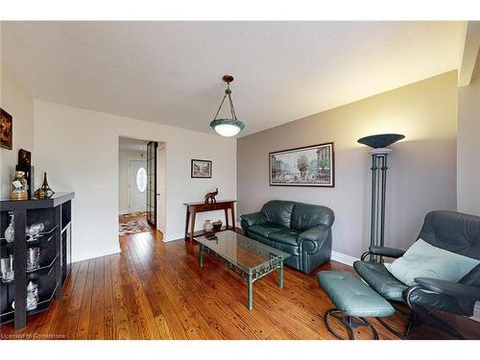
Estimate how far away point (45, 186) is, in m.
1.877
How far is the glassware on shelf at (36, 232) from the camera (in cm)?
170.7
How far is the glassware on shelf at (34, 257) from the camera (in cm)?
167.8
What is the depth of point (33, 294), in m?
1.610
